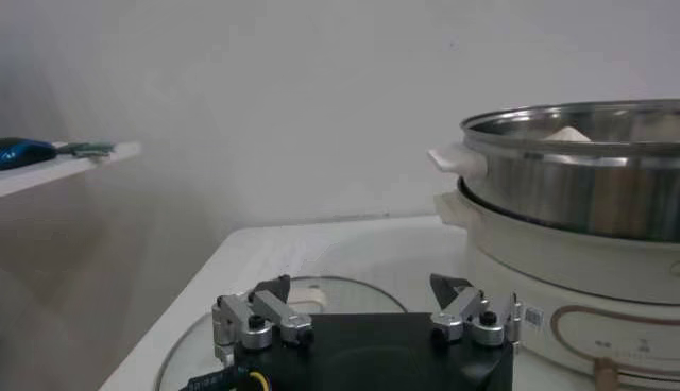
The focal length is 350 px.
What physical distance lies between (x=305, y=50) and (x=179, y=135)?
30.9 cm

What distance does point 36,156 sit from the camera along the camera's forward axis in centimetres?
48.5

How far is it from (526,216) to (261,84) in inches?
21.24

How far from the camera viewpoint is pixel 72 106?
0.706 meters

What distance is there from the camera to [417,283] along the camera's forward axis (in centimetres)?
50.5

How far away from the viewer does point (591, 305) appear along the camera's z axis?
0.289m

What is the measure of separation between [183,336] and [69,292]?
24.17 inches

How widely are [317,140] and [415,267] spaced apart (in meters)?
0.318

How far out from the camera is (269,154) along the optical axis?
0.716m

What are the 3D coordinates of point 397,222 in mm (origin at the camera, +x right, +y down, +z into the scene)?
(117, 43, 710)

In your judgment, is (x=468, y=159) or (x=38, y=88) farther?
(x=38, y=88)

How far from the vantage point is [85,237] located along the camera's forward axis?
79.9 centimetres

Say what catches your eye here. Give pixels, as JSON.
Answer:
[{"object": "cover", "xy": [330, 289]}]

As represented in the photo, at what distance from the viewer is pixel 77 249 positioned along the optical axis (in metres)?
0.810

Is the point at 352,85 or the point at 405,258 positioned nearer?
the point at 405,258

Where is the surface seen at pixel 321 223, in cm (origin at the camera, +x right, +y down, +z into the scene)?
(-3.9, 4.7, 73.9)

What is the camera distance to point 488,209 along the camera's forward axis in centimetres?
33.8

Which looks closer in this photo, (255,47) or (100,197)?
(255,47)
